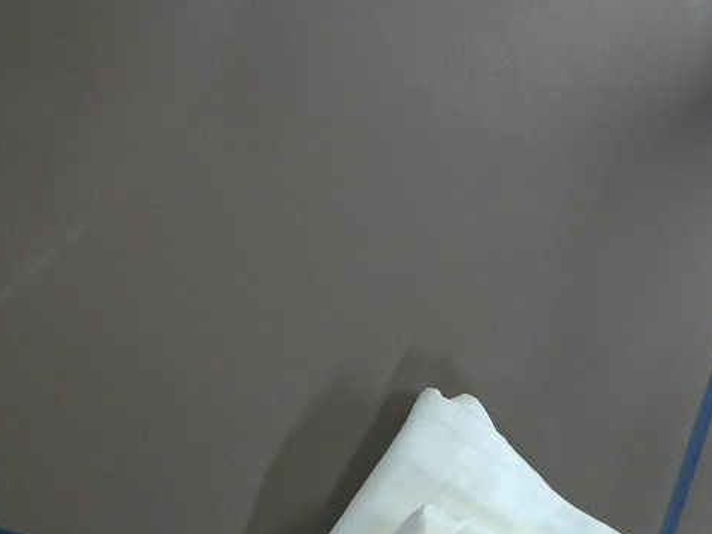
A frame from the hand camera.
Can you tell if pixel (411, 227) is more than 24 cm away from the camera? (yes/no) Yes
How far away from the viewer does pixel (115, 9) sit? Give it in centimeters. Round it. 28 cm
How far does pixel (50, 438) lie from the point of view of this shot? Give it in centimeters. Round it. 27 cm
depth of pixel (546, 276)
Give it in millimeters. 339 mm
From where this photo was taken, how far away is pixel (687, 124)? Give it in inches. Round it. 14 in
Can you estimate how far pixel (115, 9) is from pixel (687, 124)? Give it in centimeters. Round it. 29 cm
